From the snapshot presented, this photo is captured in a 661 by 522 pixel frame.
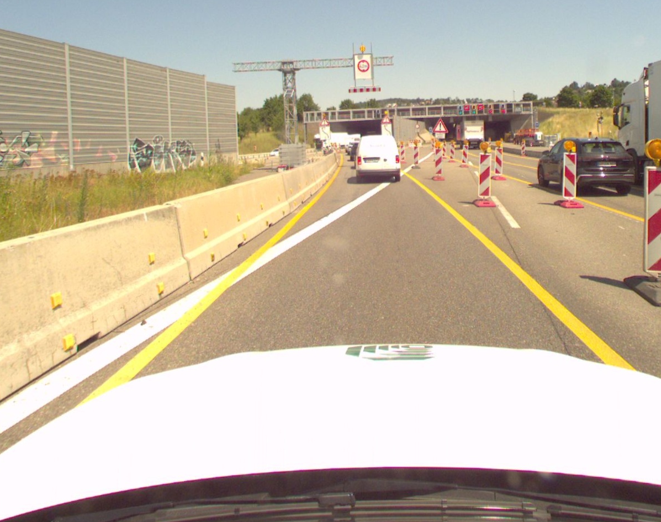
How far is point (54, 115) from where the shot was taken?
21800 millimetres

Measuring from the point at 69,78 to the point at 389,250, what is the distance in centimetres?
2016

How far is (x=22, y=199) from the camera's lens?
12781 mm

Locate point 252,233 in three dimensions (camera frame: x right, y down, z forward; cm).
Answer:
(-126, -49, 917)

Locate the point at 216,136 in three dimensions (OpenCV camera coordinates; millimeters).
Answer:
(-7397, -8032, 34984)

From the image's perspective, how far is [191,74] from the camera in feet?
104

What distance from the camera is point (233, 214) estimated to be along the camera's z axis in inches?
331

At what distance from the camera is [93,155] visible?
24.3 meters

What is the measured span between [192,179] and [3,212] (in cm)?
953

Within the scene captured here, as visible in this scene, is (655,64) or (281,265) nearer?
(281,265)

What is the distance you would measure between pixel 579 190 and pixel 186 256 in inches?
372

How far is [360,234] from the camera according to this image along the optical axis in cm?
916

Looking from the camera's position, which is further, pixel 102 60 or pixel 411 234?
pixel 102 60

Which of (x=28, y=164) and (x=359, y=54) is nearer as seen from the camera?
(x=28, y=164)

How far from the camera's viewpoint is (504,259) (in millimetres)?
6990

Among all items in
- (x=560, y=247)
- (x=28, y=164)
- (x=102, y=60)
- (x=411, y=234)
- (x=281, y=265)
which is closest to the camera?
(x=281, y=265)

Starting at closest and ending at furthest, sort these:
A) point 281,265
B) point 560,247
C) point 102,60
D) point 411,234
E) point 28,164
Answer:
point 281,265
point 560,247
point 411,234
point 28,164
point 102,60

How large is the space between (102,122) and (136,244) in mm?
21791

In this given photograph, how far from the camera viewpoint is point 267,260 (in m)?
7.29

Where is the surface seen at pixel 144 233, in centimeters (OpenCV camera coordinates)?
(-182, -30, 559)

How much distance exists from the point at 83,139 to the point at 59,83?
2.62 meters

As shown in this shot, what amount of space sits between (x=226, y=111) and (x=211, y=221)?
30.6 metres

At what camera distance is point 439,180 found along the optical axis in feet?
69.1
